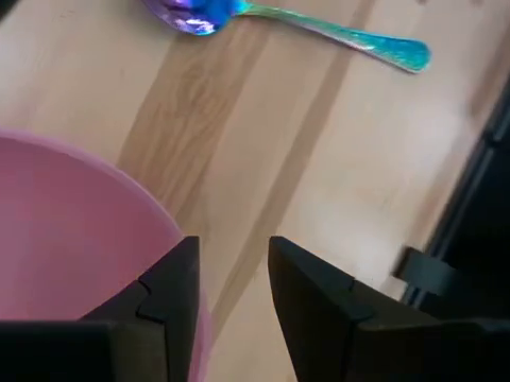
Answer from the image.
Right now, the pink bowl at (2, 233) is 12.2 centimeters from the gripper tips.
